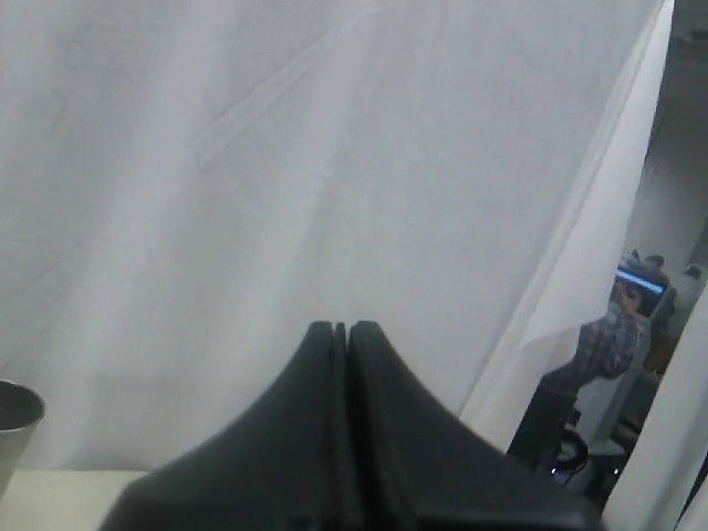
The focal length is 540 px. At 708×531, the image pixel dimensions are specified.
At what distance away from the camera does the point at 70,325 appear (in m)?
0.623

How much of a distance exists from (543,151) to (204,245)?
1.912 ft

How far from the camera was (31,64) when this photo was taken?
0.530 m

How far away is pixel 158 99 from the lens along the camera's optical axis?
597 mm

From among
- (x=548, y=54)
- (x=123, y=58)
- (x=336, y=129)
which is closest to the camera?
(x=123, y=58)

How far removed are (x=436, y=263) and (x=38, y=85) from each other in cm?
59.1

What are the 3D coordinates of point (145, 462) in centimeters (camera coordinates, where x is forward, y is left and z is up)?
(72.7, 27.3, -29.4)

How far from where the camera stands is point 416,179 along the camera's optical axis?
0.804m

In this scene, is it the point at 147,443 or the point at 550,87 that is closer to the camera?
the point at 147,443

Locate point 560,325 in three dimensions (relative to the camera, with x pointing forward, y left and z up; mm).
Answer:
(1006, -383, -157)

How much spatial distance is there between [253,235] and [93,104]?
0.776 feet

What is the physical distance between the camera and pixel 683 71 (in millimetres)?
2538

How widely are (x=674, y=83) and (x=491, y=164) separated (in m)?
2.184

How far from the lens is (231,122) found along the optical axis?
2.113ft

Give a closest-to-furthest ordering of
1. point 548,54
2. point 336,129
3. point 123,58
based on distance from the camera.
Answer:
point 123,58 < point 336,129 < point 548,54

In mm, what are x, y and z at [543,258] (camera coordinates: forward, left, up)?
(1011, -355, -33)

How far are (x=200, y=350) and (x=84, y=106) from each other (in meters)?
0.329

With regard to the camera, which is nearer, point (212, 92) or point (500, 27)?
point (212, 92)

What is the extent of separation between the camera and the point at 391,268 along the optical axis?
83.6cm

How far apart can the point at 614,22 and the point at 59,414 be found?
99.5cm

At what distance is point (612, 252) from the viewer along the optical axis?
1020mm

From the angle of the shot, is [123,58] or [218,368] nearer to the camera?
[123,58]

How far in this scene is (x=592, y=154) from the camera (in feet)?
3.196
